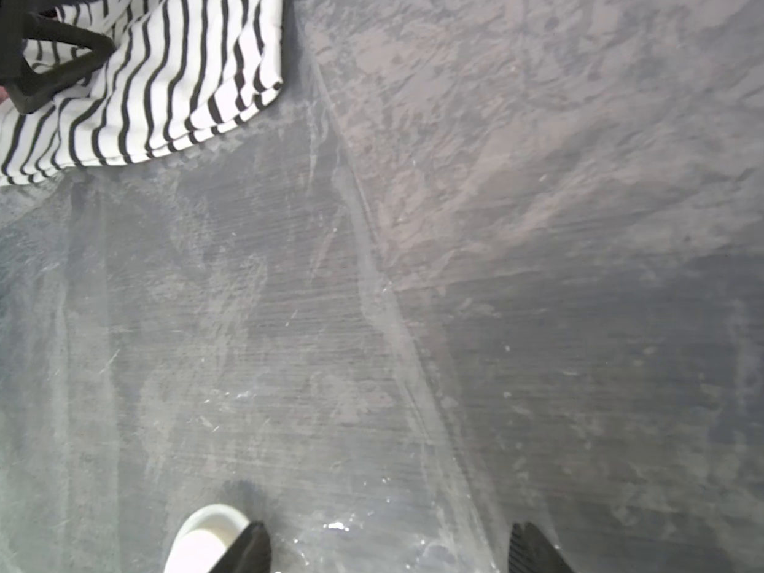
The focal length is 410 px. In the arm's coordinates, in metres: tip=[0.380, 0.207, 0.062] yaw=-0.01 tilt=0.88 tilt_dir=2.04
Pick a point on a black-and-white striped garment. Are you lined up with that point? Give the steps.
Black-and-white striped garment: at (188, 77)
Where the gripper would land if lowered vertically: (472, 513)
Offset right in the image ≈ -0.160 m
Offset up in the image ≈ 0.214 m
Image right, in the arm's axes = (cos(yaw), sin(yaw)) = (cos(-0.01), sin(-0.01)) = (1.000, -0.010)
Image up, in the arm's axes = (-sin(yaw), cos(yaw)) = (0.010, 1.000)
Move = offset right × image right + offset up × image up = -0.160 × (1.000, -0.010) + 0.214 × (0.010, 1.000) = (-0.158, 0.216) m
New position = tip + move = (0.380, 0.207) + (-0.158, 0.216) = (0.222, 0.423) m
Distance to move = √((-0.158)² + 0.216²) = 0.268 m
Lined up (within 0.02 m)? 0.268 ≥ 0.02, so no
